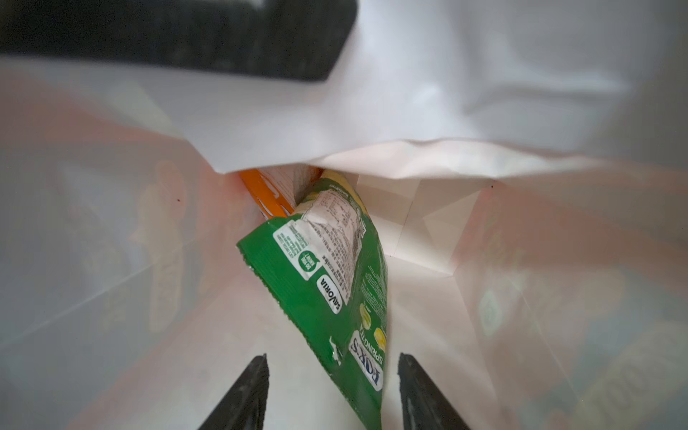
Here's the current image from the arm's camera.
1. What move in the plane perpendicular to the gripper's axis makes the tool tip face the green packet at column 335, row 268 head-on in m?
left 0.000 and up 0.011
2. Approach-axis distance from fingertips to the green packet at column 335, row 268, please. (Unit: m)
0.045
